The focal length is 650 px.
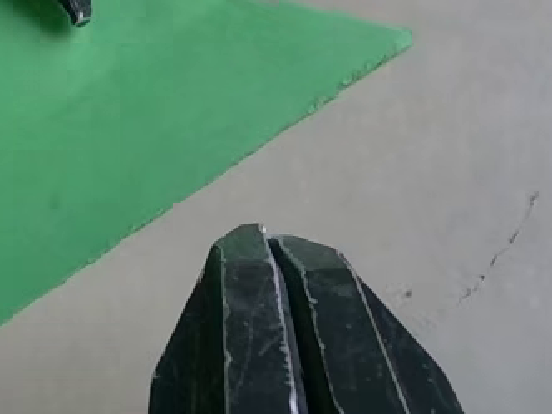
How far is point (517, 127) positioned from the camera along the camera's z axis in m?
0.157

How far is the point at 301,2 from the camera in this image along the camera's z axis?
17.9 centimetres

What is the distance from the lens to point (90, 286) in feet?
0.436

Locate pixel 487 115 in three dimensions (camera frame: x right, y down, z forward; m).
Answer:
(0.050, -0.022, 0.158)

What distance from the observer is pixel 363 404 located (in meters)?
0.063

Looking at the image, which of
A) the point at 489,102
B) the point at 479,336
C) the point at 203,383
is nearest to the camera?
the point at 203,383

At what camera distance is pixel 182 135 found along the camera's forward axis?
0.150 meters

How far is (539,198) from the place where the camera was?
145 mm

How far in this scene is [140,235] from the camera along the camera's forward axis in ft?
0.453

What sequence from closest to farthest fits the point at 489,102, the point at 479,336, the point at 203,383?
the point at 203,383 < the point at 479,336 < the point at 489,102

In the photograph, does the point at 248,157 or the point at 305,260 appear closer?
the point at 305,260

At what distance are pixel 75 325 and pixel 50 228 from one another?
0.023 m

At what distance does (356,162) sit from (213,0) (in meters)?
0.064

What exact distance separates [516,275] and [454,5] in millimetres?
83

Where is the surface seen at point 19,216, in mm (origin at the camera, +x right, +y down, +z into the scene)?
(-56, 2, 139)

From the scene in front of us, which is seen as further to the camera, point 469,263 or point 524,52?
point 524,52

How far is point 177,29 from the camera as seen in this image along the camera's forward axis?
16.7cm

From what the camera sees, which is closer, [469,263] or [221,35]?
[469,263]

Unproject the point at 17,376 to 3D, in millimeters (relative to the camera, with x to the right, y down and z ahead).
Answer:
(-50, 33, 124)

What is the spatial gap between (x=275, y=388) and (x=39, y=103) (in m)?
0.111

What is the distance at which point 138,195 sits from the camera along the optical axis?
142 mm

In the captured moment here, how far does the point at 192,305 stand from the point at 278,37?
11.1 centimetres

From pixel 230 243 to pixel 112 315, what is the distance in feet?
0.186
